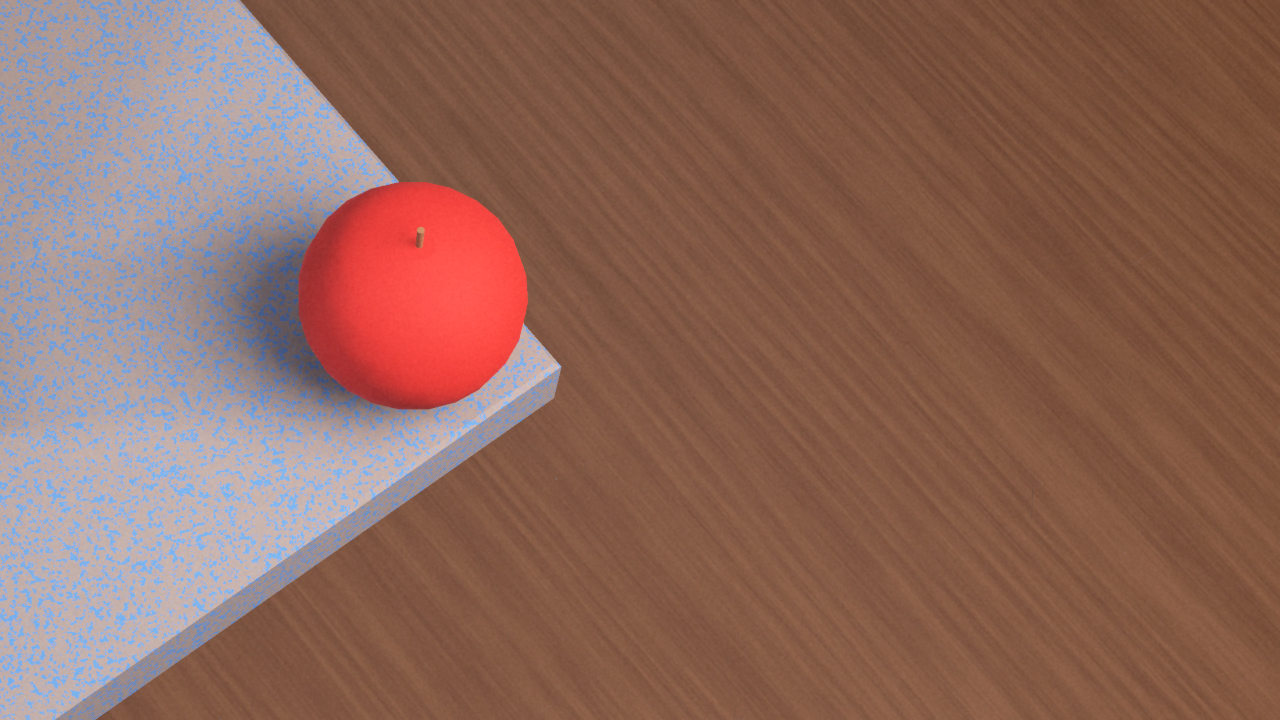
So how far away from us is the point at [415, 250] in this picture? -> about 0.90m
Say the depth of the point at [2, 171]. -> about 0.97m
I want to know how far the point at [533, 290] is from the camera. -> about 2.06m
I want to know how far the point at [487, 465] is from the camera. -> about 1.99m
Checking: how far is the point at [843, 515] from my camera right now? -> about 2.01m
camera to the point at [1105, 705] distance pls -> about 1.97m
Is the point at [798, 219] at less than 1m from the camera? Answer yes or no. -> no
